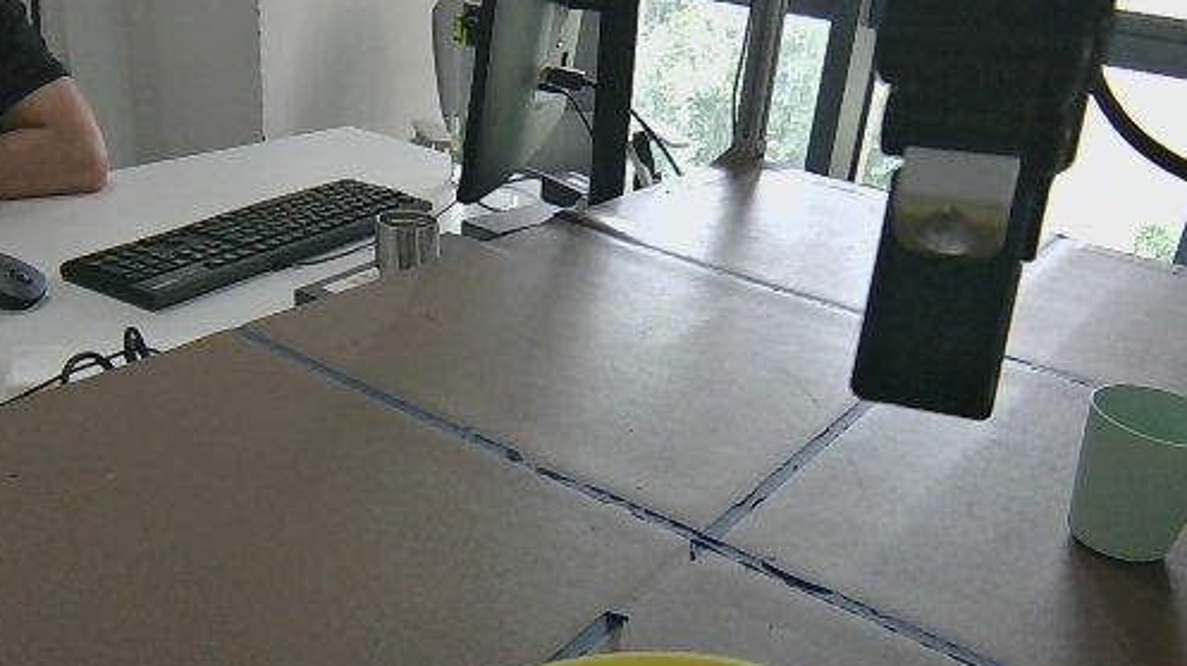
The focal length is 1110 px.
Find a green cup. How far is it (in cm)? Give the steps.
Pixel: (1157, 445)
Endpoints: (1131, 559), (1168, 391)
Size in pixels = √((1168 - 1131)² + (559 - 391)²) = 172 px
Real size ≈ 10.0 cm
Distance from the camera = focal length × real size / size in pixels = 1110 × 10.0 / 172 = 64.5 cm
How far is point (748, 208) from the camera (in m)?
1.201
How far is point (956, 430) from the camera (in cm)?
76.5
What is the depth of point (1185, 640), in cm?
57.2
